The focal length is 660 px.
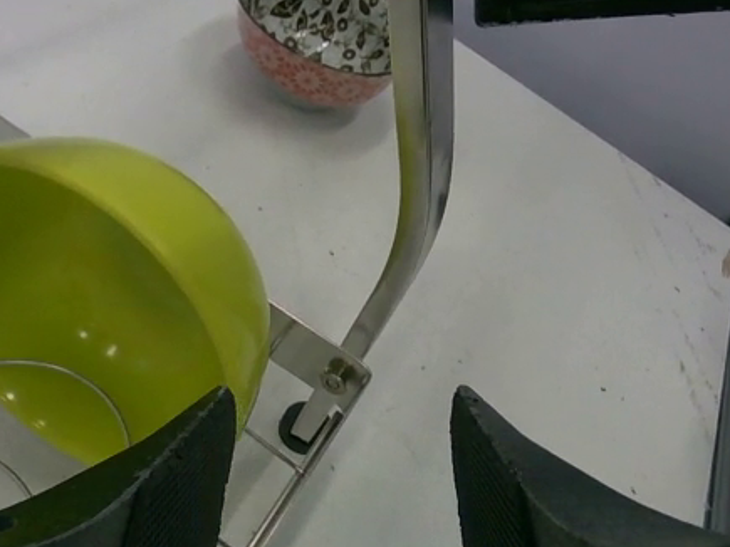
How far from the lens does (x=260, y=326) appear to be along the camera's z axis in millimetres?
186

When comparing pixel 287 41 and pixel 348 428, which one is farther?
pixel 287 41

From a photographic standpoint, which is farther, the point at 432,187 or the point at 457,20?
the point at 457,20

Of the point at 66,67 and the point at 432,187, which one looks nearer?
the point at 432,187

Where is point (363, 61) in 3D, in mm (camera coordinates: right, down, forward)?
(-1, -147, 469)

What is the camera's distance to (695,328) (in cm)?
45.4

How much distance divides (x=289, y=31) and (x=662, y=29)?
12.33 inches

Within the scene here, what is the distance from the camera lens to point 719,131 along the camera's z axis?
58.1cm

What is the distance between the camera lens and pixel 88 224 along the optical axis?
0.696ft

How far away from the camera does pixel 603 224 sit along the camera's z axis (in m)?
0.49

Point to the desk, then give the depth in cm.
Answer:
(581, 304), 42.3 cm

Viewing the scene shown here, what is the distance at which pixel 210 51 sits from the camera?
1.462 ft

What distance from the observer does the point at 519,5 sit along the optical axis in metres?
0.18

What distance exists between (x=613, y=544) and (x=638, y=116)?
607 mm

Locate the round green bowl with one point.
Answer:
(78, 279)

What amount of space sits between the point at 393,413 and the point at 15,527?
255mm

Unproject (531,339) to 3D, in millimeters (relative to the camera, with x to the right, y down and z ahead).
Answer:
(98, 40, 385)

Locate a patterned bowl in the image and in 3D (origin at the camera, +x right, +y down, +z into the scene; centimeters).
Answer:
(312, 22), at (-3.6, -17.4, 47.1)

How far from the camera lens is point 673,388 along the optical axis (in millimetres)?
406

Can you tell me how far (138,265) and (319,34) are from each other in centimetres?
30.7
